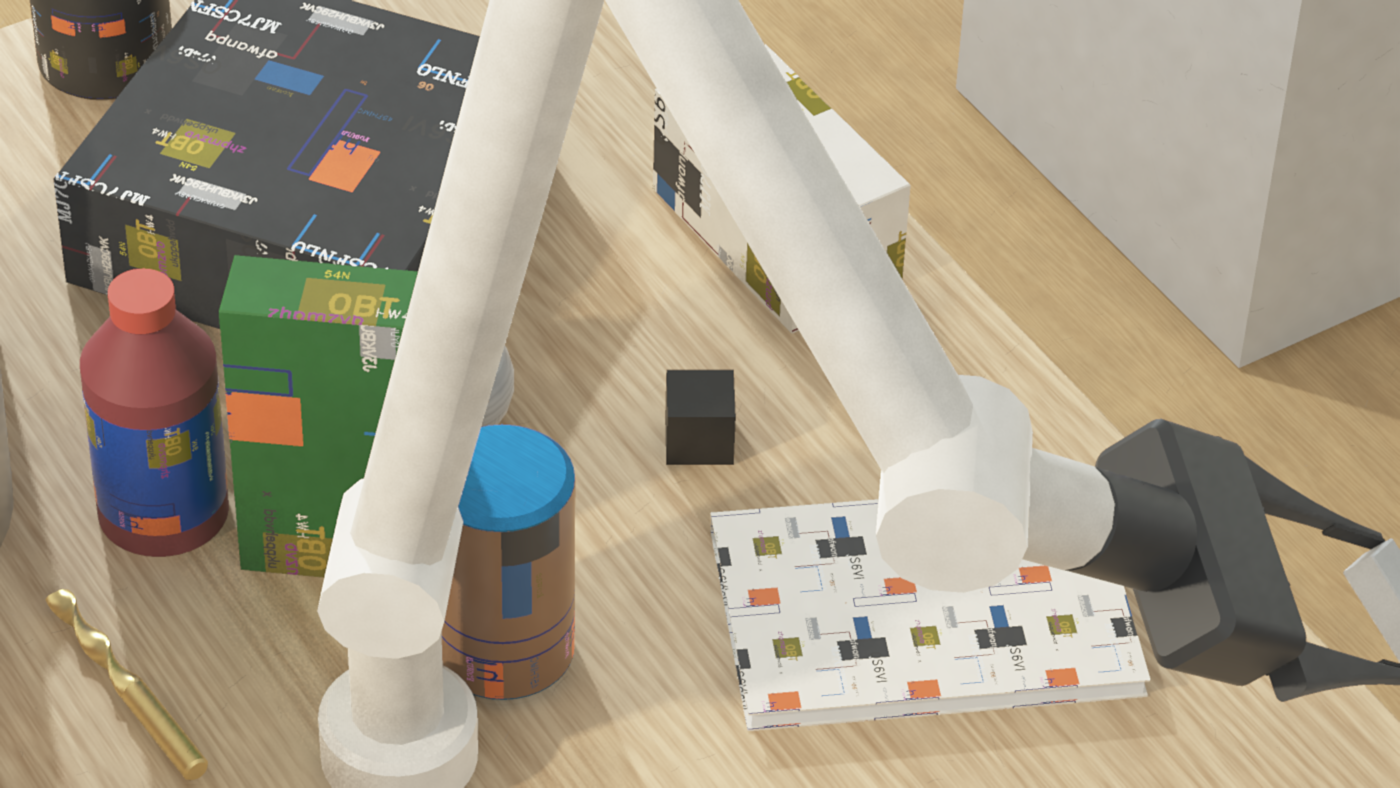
(1) Can you tell how far the book seen at (x=900, y=635) is from the camera, in m? Round it. Answer in JSON.
Solution: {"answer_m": 1.8}
(2) In this picture, how far from the camera is the cube seen at (x=700, y=416), in m? Round it. Answer in JSON.
Solution: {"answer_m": 1.9}
(3) Please tell me the depth of the spot at pixel (x=888, y=87) as seen from the camera. Give it in m. Round it. Answer in JSON.
Solution: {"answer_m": 3.6}
(4) So how far away from us is the spot at pixel (x=1048, y=691) in this picture, in m? Round it. Answer in JSON.
Solution: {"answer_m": 1.8}
(5) the depth at the box seen at (x=267, y=147), in m? Round it. Answer in JSON.
Solution: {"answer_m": 2.0}
(6) Which one is less deep in the scene, the spot at pixel (x=375, y=756) or the spot at pixel (x=959, y=209)? Answer in JSON.
Solution: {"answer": "spot at pixel (x=375, y=756)"}
(7) Distance of the can seen at (x=513, y=567) from the lens, in m? Round it. Answer in JSON.
Solution: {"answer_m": 1.7}
